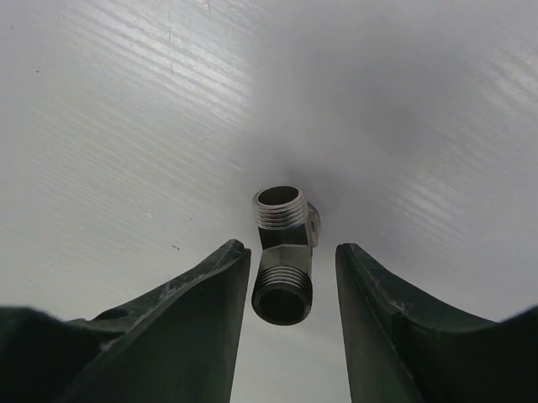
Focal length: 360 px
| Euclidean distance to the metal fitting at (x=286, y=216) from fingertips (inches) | 1 |
